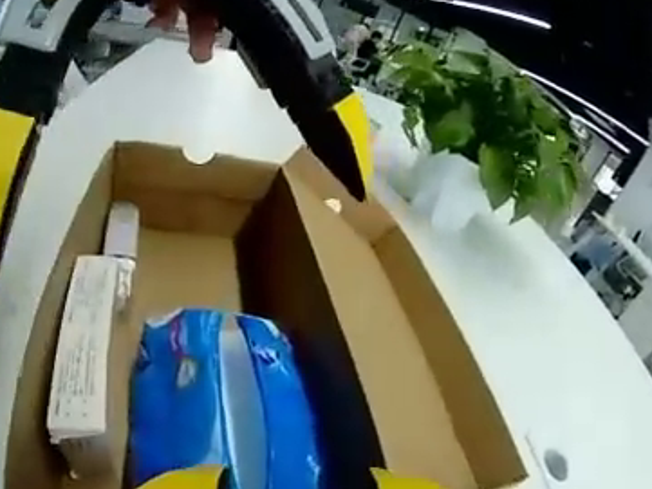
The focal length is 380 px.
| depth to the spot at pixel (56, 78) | 8.1cm. |
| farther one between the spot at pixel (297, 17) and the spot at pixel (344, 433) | The spot at pixel (344, 433). |
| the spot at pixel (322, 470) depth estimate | 16.6cm. |
